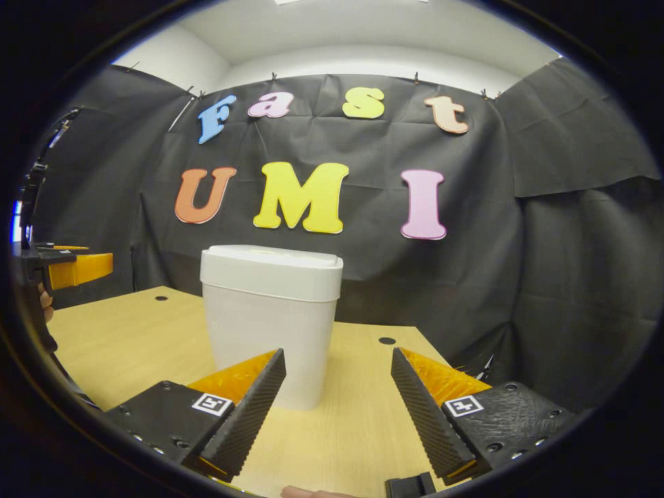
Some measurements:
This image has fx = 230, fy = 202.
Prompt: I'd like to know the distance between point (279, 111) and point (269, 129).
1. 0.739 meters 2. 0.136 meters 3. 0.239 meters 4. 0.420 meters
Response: 2

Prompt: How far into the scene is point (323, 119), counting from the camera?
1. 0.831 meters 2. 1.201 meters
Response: 1

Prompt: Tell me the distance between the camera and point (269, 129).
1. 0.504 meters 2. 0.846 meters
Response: 2

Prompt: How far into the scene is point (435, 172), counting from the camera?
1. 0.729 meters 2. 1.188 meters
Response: 1

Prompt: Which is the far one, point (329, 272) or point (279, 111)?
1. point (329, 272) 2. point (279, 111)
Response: 2

